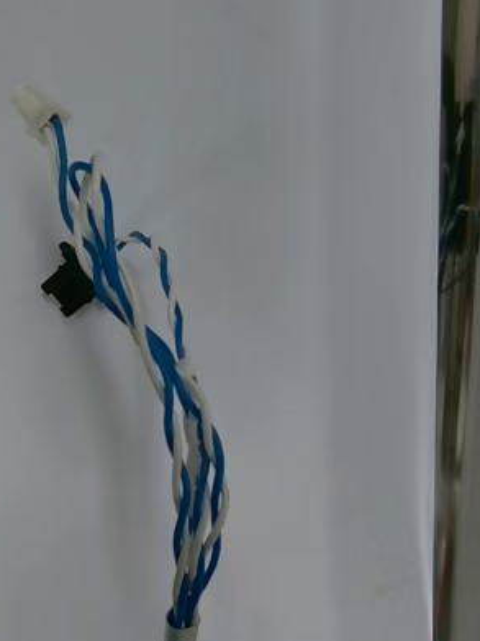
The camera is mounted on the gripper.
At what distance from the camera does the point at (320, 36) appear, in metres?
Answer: 0.130 m
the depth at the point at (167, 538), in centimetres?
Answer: 14.5 cm
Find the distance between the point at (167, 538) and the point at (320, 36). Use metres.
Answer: 0.109 m
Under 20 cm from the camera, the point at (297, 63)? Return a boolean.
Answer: True
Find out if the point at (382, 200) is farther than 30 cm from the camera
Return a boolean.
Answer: False
